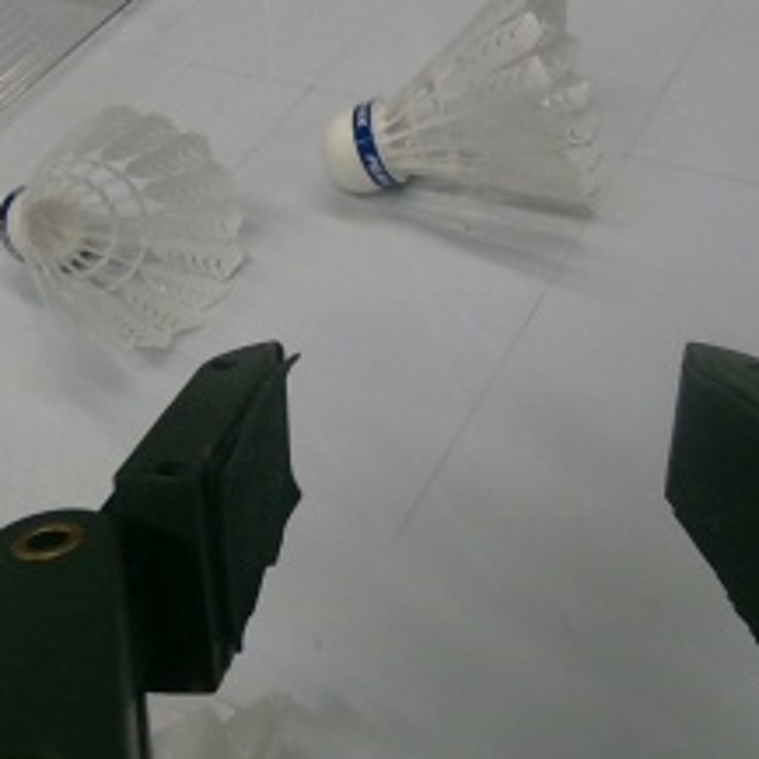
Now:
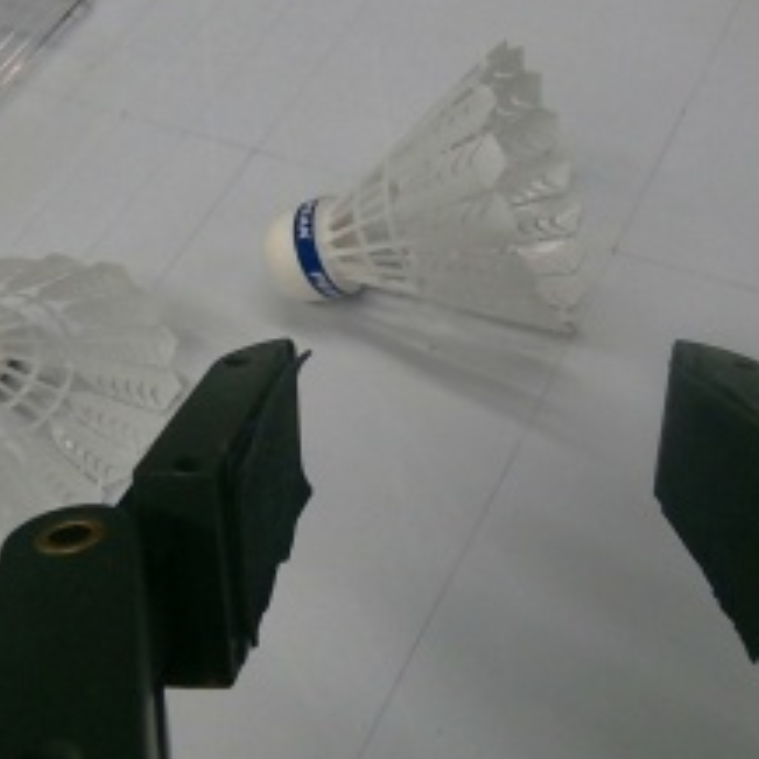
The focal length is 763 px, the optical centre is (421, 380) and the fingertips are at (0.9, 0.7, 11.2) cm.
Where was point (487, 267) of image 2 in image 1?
[519, 152]
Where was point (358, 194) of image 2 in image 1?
[408, 90]
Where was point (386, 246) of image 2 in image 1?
[432, 131]
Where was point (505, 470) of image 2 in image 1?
[531, 313]
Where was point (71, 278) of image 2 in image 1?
[159, 151]
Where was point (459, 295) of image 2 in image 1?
[495, 176]
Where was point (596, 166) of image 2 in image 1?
[610, 93]
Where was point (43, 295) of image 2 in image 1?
[130, 170]
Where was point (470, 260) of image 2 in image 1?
[504, 144]
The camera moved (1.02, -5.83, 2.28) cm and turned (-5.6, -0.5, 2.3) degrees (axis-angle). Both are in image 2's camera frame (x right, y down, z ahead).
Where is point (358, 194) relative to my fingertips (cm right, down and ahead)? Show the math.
Match in image 1: (408, 90)
Lens distortion: small
Without the rotation = (408, 90) rotated by (5.6, 0.5, -2.3) degrees = (401, 2)
Shift in y = 2 - 194 = -192 px
Pixels from centre = 2 - 380 = -378 px
Depth = (focal length * move down - pixels from centre * move ahead) / shift = (763 * (-5.83) - (-378) * 2.28) / (-192) = (-4448.29 - (-861.84)) / (-192) = -3586.45 / (-192) = 18.7 cm
Right of the camera = (x - centre x) * depth / focal length = (358 - 421) * 18.7 / 763 = -1.5 cm
Down from the camera = (y - centre y) * depth / focal length = (194 - 380) * 18.7 / 763 = -4.6 cm
Offset = (right, down, depth) - fingertips = (-1.5, -4.6, 18.7) - (0.9, 0.7, 11.2) = (-2.4, -5.3, 7.5) cm
Would closing now pinch that exact spot? no
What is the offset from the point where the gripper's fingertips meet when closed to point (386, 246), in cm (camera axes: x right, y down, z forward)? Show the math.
Match in image 1: (432, 131)
Lens distortion: small
Without the rotation = (432, 131) rotated by (5.6, 0.5, -2.3) degrees = (427, 45)
Shift in y = 45 - 246 = -201 px
Pixels from centre = 45 - 380 = -335 px
Depth = (focal length * move down - pixels from centre * move ahead) / shift = (763 * (-5.83) - (-335) * 2.28) / (-201) = (-4448.29 - (-763.8)) / (-201) = -3684.49 / (-201) = 18.3 cm
Right of the camera = (x - centre x) * depth / focal length = (386 - 421) * 18.3 / 763 = -0.8 cm
Down from the camera = (y - centre y) * depth / focal length = (246 - 380) * 18.3 / 763 = -3.2 cm
Offset = (right, down, depth) - fingertips = (-0.8, -3.2, 18.3) - (0.9, 0.7, 11.2) = (-1.7, -3.9, 7.1) cm
Would closing now pinch that exact spot? no
